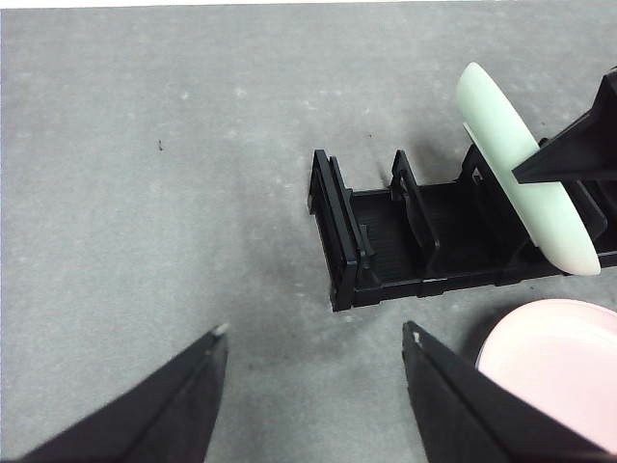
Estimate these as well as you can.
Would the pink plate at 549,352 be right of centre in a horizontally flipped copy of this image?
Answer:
no
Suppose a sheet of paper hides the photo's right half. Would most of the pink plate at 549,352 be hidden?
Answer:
yes
